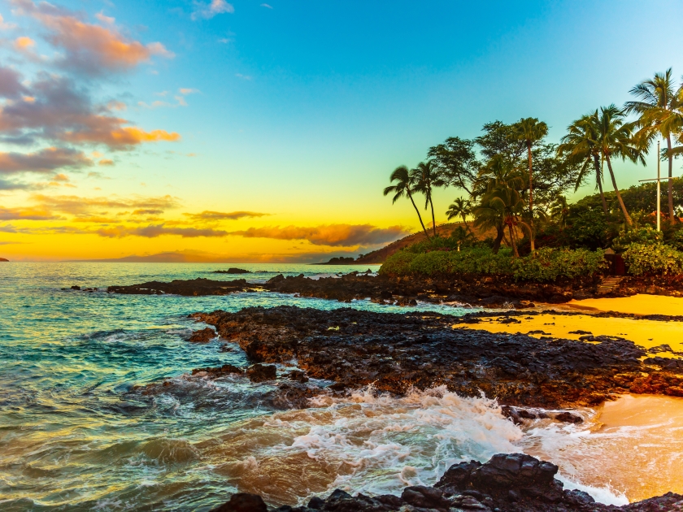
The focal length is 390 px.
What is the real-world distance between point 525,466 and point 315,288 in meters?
31.2

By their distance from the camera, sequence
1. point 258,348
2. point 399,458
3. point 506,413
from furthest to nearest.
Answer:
point 258,348, point 506,413, point 399,458

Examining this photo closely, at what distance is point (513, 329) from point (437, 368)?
7.01 meters

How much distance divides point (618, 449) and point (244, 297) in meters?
30.3

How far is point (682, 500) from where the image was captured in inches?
154

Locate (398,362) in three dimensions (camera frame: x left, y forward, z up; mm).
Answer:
(-1469, 10117, -2780)

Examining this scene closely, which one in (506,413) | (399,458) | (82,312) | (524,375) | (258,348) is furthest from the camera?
(82,312)

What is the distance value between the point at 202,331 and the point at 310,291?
61.5 feet

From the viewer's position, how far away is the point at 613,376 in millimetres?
8570

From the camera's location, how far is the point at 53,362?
12.1 meters

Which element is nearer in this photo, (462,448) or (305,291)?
(462,448)

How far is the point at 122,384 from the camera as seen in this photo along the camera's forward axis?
9.81 m

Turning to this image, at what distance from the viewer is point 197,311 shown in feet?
79.8

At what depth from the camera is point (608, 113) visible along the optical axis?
30.5 meters

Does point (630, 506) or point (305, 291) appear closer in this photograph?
point (630, 506)

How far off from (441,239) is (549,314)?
1050 inches

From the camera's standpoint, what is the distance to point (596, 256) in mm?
25844

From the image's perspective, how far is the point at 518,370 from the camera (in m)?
9.09

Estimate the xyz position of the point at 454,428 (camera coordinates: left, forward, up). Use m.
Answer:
(-1.89, 6.53, -2.90)

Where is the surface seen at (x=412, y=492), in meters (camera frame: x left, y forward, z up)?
(-0.75, 4.10, -2.49)

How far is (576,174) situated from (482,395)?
3995cm

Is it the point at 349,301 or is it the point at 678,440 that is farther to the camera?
the point at 349,301

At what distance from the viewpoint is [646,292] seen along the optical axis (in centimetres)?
2272
